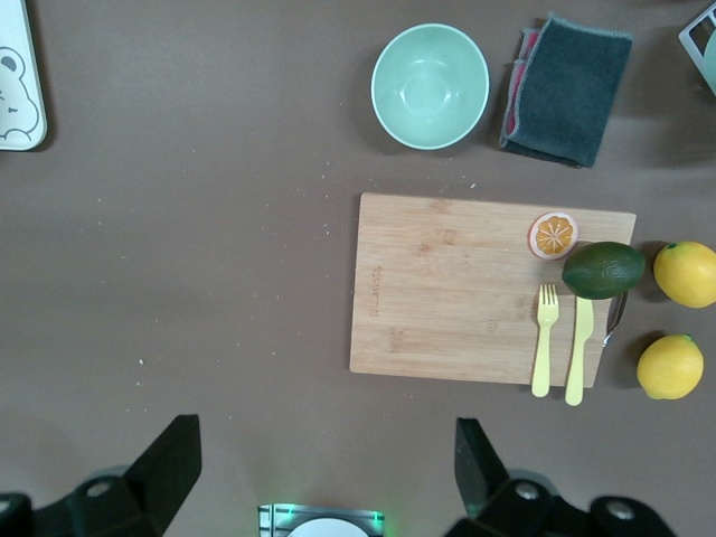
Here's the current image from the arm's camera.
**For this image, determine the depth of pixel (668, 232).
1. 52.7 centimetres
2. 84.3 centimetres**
1.

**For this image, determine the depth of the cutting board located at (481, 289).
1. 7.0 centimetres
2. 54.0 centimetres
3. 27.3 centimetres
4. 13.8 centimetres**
2.

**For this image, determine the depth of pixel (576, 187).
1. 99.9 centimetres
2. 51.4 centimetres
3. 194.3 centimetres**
2.

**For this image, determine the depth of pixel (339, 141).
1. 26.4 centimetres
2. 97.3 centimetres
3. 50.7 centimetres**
3.

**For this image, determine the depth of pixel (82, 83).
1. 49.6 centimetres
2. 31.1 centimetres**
1.

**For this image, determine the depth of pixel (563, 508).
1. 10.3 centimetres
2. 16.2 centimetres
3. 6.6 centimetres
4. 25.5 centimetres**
1.

